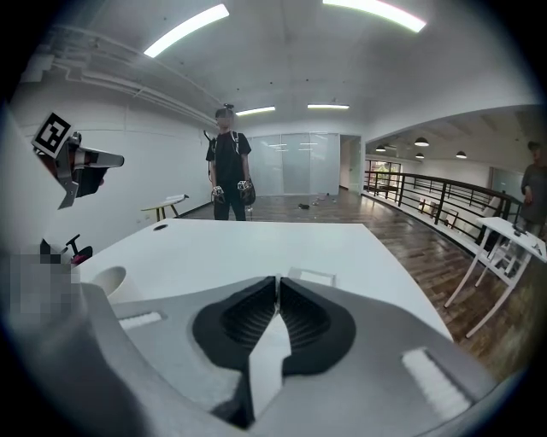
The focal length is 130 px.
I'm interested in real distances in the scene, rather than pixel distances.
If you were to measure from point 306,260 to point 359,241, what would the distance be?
0.157m

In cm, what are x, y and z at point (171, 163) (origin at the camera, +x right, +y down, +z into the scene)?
(-237.2, -122.0, 225.5)

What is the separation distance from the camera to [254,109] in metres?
2.741

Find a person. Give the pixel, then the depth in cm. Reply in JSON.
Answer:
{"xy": [228, 175], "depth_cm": 122.2}

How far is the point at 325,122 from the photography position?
3449mm

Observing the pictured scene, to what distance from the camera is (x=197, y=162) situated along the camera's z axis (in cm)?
305.2

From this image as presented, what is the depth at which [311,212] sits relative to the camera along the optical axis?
2637 mm

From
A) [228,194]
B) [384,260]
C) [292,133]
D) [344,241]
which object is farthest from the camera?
[292,133]

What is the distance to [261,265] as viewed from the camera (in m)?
0.234

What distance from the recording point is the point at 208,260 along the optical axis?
24.6 cm

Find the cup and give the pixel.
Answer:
(106, 281)

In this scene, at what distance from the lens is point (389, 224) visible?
1.868 m

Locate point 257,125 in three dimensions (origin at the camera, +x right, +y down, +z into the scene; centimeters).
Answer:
(-70.6, -313.7, 376.1)

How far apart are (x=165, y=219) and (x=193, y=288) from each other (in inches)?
20.58

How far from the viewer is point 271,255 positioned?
26.4 cm

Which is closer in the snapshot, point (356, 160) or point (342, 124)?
point (342, 124)

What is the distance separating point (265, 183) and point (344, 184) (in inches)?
127.62

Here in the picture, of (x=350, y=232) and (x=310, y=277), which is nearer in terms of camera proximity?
(x=310, y=277)

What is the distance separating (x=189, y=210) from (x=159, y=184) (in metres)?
1.021
